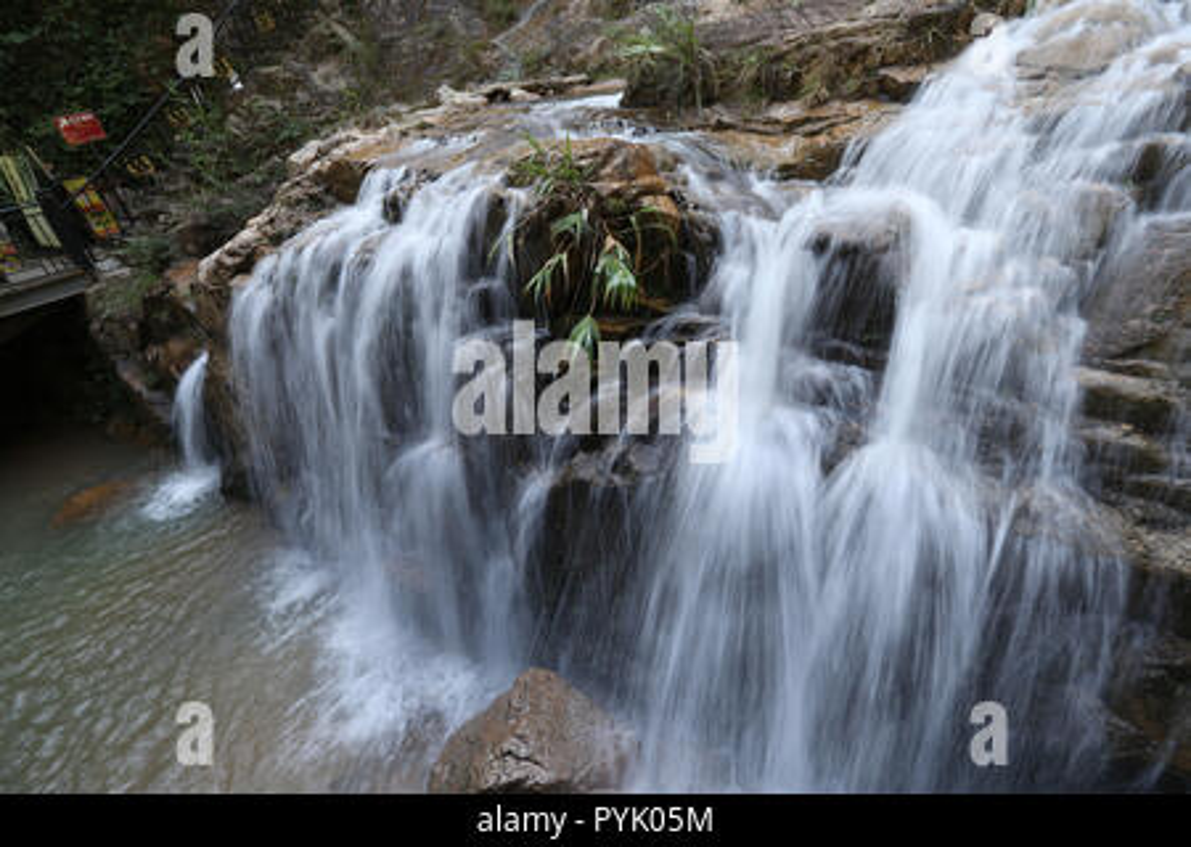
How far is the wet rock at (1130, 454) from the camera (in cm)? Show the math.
Edge pixels: (1082, 448), (1169, 455)
Physical span ~ 34.3 cm
Span in pixels = sqrt((1169 - 1082)**2 + (455 - 448)**2) = 87 px
Focal length ~ 550 px
Distance from the camera = focal length * physical span / span in pixels = 550 * 34.3 / 87 = 216.8 cm
